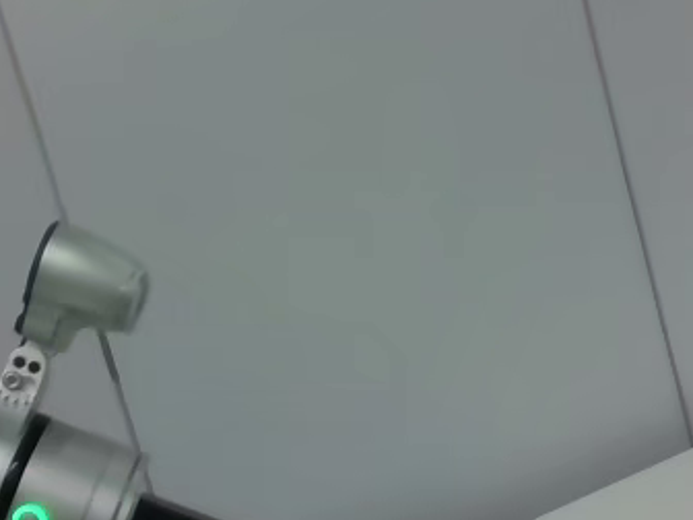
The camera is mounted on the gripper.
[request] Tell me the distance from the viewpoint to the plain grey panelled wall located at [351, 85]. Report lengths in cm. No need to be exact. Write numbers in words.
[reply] eighty-four centimetres
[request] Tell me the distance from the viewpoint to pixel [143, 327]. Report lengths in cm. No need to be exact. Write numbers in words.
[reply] seventy-nine centimetres
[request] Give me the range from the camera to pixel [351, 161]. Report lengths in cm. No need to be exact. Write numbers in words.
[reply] eighty-four centimetres
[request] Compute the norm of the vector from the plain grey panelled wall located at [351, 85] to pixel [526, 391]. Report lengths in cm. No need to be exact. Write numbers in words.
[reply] twenty-six centimetres
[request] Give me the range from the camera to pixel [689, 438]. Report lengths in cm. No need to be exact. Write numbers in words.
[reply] ninety-seven centimetres
